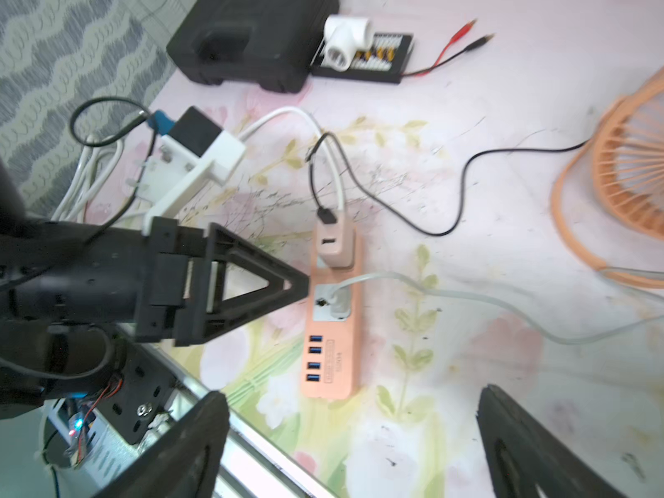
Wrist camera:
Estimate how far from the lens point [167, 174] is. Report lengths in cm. Somewhere near 20.8 centimeters.
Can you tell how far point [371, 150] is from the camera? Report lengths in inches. Depth: 13.9 inches.
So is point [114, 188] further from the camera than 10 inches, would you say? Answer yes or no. Yes.
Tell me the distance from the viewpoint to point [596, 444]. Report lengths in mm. 203 millimeters or so.
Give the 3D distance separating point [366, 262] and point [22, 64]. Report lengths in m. I'd say 0.561 meters.
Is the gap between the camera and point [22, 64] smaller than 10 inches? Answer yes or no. No.
